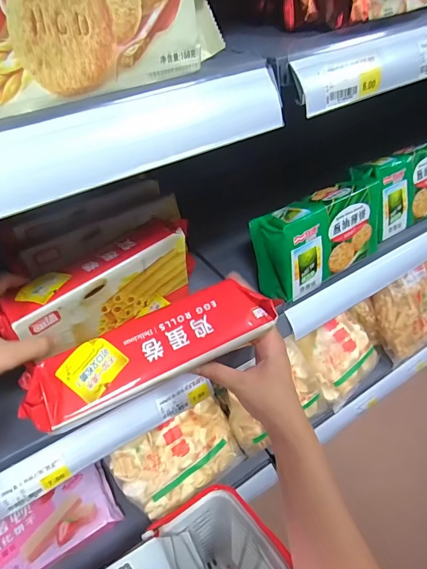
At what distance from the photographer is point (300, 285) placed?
0.47 metres

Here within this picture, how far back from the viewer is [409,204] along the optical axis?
1.760 ft

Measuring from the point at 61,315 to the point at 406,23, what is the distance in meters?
0.41

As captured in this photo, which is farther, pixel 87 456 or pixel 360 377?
pixel 360 377

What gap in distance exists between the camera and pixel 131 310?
42.0cm

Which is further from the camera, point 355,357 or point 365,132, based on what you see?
point 365,132

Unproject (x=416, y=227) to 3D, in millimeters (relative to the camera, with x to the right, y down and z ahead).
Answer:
(299, -84, 558)

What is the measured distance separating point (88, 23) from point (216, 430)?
24.93 inches

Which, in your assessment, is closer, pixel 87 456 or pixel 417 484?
pixel 87 456

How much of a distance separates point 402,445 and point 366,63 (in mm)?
1036

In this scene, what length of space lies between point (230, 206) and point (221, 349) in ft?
1.13

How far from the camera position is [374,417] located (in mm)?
1080

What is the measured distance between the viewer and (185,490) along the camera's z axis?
631mm

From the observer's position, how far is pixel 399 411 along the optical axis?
103.5 centimetres

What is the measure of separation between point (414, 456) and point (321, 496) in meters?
0.88

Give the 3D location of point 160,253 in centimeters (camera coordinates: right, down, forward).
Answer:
(-5.6, -3.4, 40.3)

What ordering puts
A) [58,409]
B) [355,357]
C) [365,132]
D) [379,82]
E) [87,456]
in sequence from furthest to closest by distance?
1. [365,132]
2. [355,357]
3. [87,456]
4. [379,82]
5. [58,409]

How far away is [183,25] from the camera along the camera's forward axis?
0.25 metres

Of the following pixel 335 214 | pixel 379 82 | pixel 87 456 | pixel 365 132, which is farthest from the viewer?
pixel 365 132

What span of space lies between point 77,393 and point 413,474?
3.519 feet

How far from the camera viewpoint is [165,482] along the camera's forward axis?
2.048ft

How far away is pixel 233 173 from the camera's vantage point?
0.59 meters

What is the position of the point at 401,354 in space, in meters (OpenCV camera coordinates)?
(0.392, 0.147, 0.788)
